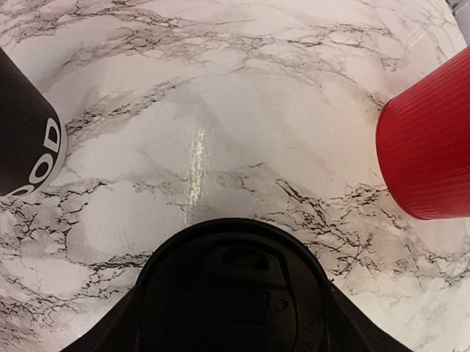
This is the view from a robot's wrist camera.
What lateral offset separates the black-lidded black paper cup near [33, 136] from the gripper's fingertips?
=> 98 millimeters to the left
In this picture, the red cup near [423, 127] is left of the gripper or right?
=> Right
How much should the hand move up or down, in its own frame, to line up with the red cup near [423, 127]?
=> 61 millimeters up
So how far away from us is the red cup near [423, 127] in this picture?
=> Approx. 117 millimeters
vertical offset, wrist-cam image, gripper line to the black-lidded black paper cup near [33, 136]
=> 61 millimeters up
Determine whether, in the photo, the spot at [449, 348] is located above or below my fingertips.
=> Below
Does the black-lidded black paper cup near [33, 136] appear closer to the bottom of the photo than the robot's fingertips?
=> No
